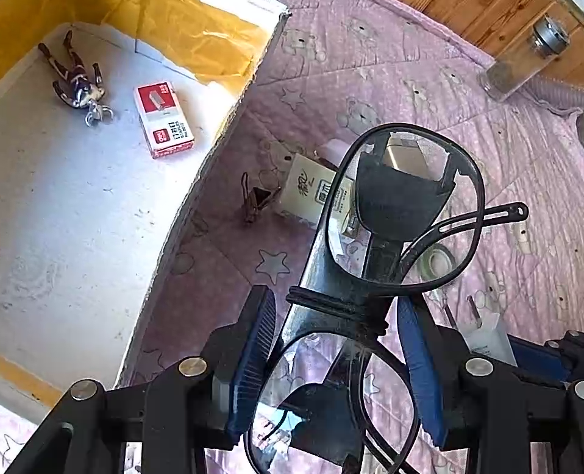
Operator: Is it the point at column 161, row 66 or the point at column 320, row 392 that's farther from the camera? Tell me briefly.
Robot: The point at column 161, row 66 lies farther out.
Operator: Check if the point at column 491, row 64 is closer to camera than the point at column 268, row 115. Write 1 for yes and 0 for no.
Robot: 0
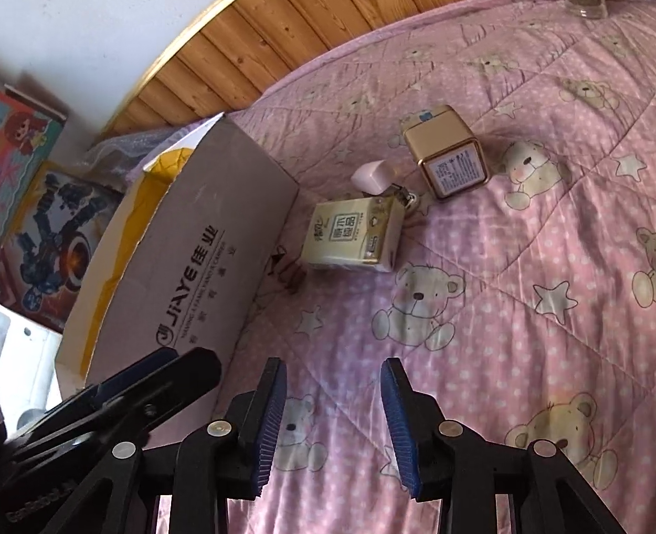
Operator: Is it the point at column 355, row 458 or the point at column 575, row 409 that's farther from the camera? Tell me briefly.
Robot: The point at column 355, row 458 lies farther out.
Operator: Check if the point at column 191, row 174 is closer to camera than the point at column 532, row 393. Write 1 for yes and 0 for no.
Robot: 0
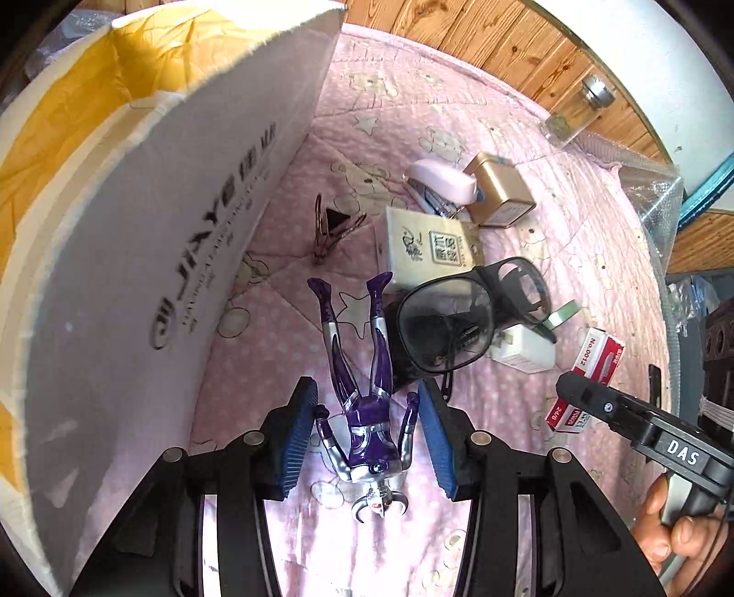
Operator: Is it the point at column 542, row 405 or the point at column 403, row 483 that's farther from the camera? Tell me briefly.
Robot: The point at column 542, row 405 lies farther out.
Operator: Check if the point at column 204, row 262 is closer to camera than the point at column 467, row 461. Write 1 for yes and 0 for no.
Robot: 0
